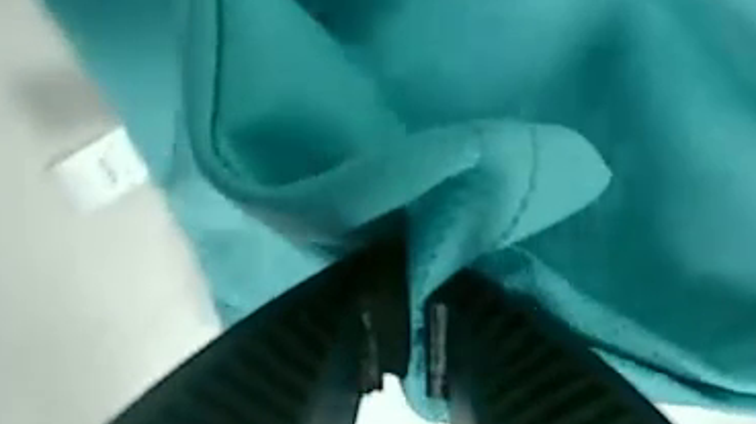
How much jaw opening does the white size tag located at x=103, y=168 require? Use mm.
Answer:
~12 mm.
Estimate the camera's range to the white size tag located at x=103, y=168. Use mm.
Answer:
~190 mm.
